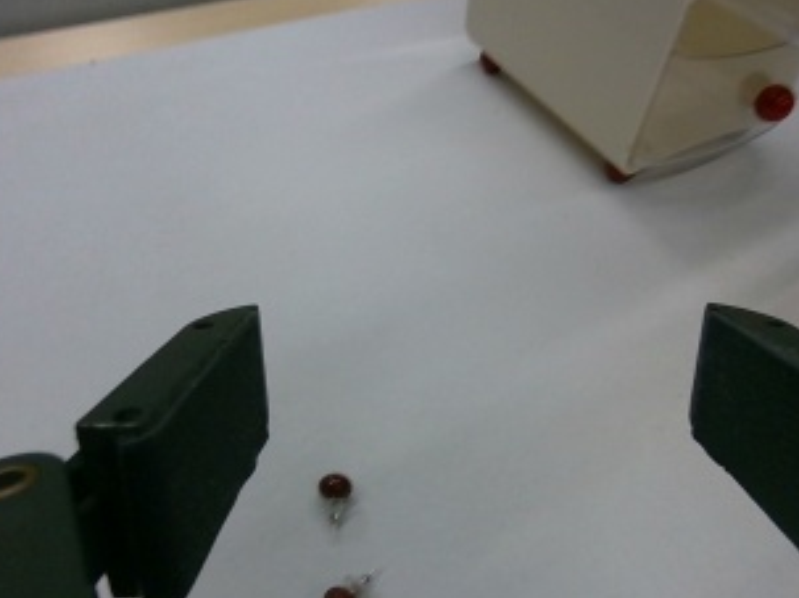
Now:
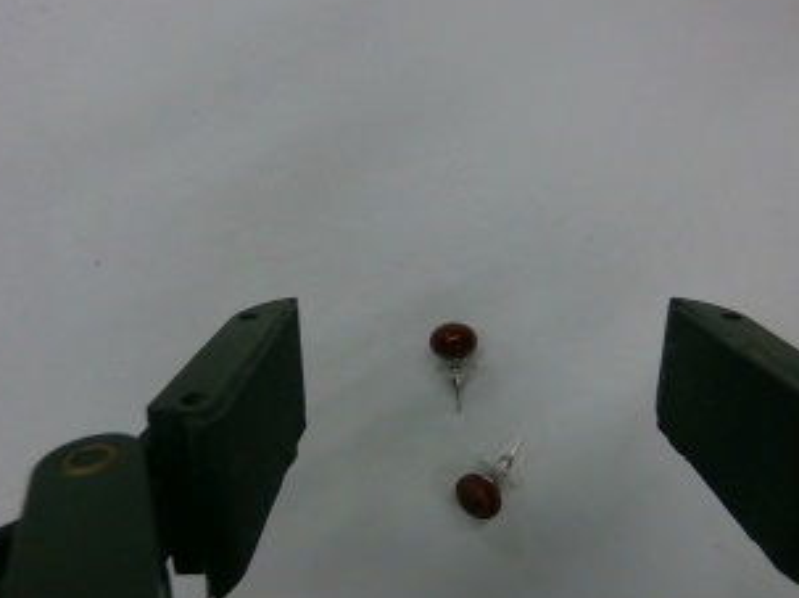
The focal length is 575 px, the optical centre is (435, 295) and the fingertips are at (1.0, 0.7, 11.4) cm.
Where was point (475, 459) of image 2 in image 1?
[342, 577]
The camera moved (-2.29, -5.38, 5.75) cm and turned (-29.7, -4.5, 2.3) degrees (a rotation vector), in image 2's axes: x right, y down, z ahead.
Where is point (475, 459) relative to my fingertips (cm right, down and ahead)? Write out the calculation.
Same point in image 1: (342, 577)
Lens distortion: small
Without the rotation = (342, 577) rotated by (29.7, 4.5, -2.3) degrees = (400, 260)
Shift in y = 260 − 459 = -199 px
Pixels from centre = 260 − 295 = -35 px
Depth = (focal length × move down − pixels from centre × move ahead) / shift = (575 × (-5.38) − (-35) × 5.75) / (-199) = (-3093.5 − (-201.25)) / (-199) = -2892.25 / (-199) = 14.5 cm
Right of the camera = (x − centre x) × depth / focal length = (475 − 435) × 14.5 / 575 = 1.0 cm
Down from the camera = (y − centre y) × depth / focal length = (459 − 295) × 14.5 / 575 = 4.1 cm
Offset = (right, down, depth) − fingertips = (1.0, 4.1, 14.5) − (1.0, 0.7, 11.4) = (0.0, 3.4, 3.1) cm
Between the fingers? no
